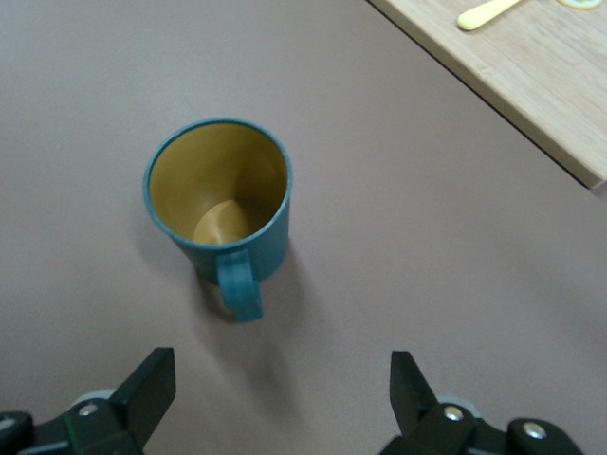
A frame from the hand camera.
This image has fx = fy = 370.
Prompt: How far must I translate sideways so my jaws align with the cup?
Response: 5.6cm left.

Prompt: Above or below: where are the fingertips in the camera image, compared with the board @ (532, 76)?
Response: Below.

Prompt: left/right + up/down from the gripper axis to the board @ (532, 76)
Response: 22.9cm right / 19.6cm up.

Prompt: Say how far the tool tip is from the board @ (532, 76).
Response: About 36.6cm.

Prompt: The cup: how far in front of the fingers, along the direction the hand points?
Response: About 14.0cm.

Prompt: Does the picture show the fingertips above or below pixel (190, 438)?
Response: Above.

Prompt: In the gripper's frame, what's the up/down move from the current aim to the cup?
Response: 7.2cm up.

